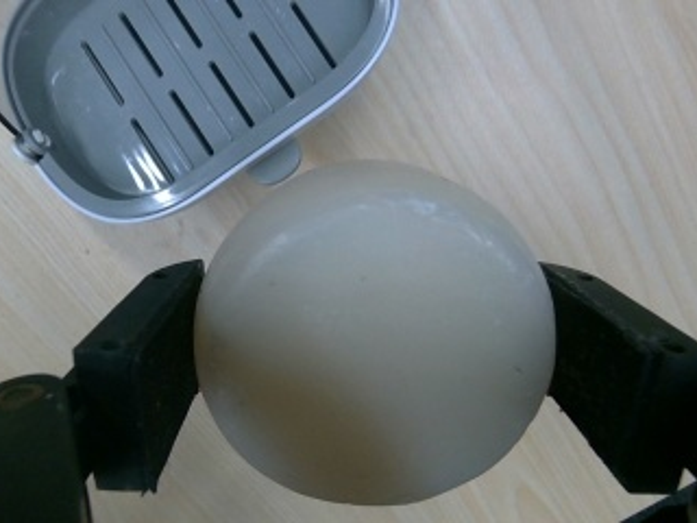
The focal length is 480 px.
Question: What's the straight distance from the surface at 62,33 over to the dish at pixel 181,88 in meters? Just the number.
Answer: 0.044

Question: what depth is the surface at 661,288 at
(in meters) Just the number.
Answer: 0.236

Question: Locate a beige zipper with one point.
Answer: No beige zipper visible

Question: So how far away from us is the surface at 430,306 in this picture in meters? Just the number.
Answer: 0.071

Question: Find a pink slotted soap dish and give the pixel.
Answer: No pink slotted soap dish in view

